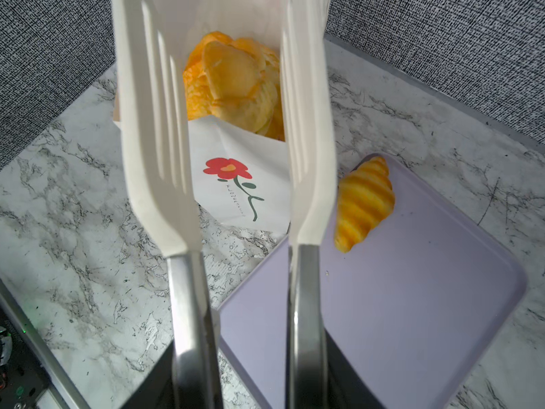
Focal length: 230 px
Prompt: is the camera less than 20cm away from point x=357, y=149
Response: no

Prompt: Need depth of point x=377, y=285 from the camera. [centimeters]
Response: 34.6cm

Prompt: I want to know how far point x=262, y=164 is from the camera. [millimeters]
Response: 164mm

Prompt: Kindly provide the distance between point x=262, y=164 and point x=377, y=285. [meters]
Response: 0.276m

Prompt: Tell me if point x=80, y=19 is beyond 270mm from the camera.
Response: yes

